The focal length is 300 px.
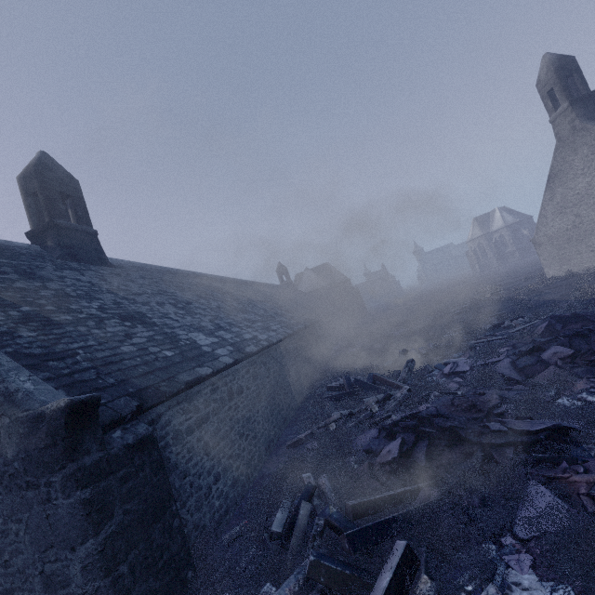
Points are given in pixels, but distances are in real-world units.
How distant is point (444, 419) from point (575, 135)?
68.0 feet

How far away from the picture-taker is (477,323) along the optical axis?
45.8ft

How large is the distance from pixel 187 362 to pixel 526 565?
6241 mm

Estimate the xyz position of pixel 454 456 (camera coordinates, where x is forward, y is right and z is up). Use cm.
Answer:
(469, 247, -250)

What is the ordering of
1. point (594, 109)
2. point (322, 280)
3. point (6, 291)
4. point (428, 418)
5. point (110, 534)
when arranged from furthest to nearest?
point (322, 280), point (594, 109), point (6, 291), point (428, 418), point (110, 534)

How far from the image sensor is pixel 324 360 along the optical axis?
2077 centimetres

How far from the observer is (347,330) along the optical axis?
39.9m

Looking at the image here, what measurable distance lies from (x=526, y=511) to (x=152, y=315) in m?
8.99

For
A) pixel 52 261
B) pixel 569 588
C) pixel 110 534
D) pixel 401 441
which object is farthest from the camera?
pixel 52 261

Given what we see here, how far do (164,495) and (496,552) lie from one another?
14.0 feet

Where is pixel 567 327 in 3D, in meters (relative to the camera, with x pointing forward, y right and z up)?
(8.76, 7.95, -0.89)

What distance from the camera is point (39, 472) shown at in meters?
3.40

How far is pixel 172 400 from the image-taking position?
5652mm

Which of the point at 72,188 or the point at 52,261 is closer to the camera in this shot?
the point at 52,261

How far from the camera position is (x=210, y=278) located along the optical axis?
2258 cm

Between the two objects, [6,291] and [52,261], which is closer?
[6,291]

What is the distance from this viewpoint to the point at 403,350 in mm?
11867

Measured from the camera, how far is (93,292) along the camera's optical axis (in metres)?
8.61

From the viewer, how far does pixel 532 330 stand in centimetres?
999

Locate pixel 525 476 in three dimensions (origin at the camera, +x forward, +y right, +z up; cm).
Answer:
(403, 309, -243)

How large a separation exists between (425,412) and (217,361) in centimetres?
498

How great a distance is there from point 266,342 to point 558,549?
348 inches

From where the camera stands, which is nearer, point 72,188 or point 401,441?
point 401,441
